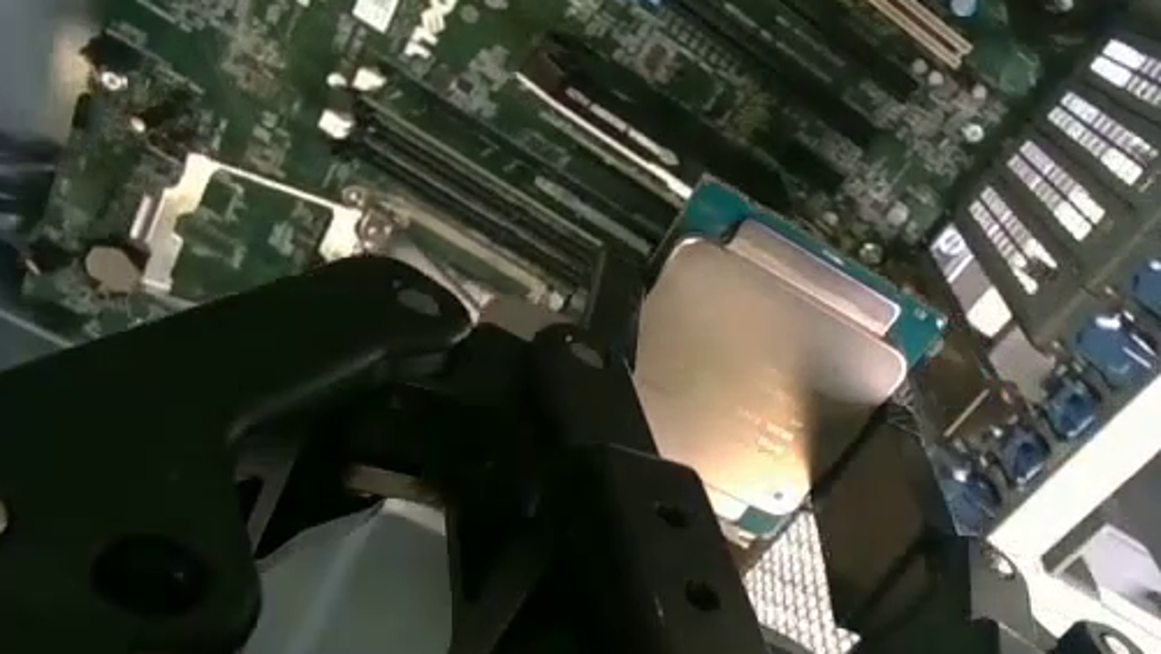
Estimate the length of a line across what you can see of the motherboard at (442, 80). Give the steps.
Physical size ≈ 35.4 cm
Opposite edges: (85, 96), (1080, 52)
Size in the image = √((1080 - 85)² + (96 - 52)²) = 996 px
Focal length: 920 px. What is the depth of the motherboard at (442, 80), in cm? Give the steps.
Distance from the camera = focal length × physical size / size in the image = 920 × 35.4 / 996 = 32.7 cm
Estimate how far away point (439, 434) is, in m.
0.105
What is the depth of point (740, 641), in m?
0.076
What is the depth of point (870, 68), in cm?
31.9
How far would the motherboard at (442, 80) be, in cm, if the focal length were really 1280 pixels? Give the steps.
Distance from the camera = focal length × physical size / size in the image = 1280 × 35.4 / 996 = 45.5 cm
